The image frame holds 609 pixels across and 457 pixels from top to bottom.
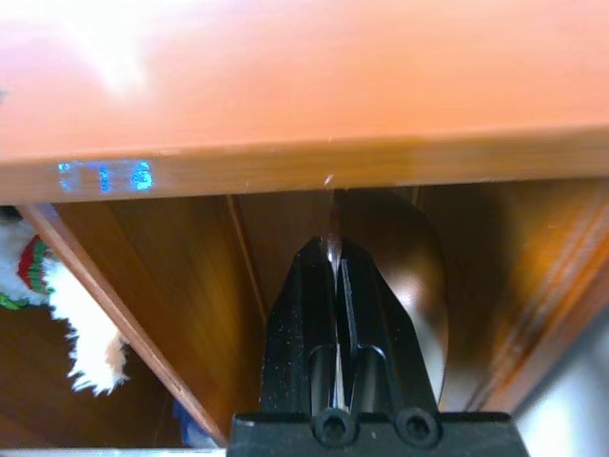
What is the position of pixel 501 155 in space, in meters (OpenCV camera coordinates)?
(0.039, -0.014, 0.072)

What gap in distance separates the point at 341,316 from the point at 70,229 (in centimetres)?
9.7

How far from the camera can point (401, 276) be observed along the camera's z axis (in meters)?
0.12

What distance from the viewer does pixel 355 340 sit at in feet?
0.24

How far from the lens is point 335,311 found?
83 mm

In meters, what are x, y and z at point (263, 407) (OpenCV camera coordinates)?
(-0.006, 0.031, 0.066)

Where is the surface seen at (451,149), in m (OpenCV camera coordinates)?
(0.029, -0.015, 0.072)

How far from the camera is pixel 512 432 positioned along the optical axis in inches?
2.40

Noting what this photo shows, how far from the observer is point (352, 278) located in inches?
3.47

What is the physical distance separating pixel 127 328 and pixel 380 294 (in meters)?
0.13

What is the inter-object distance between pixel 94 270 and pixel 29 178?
0.06 m

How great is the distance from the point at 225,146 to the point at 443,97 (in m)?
0.05

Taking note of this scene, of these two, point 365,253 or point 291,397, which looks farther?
point 365,253

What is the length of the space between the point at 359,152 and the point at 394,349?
0.127 feet

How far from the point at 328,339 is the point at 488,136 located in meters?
0.05

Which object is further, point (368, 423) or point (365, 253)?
point (365, 253)

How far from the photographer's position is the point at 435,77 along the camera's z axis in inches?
3.11

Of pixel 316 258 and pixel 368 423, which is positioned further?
pixel 316 258

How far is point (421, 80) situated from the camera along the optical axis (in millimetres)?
79

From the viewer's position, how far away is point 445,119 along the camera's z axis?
7.2 cm

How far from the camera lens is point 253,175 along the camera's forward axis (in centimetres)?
8.1
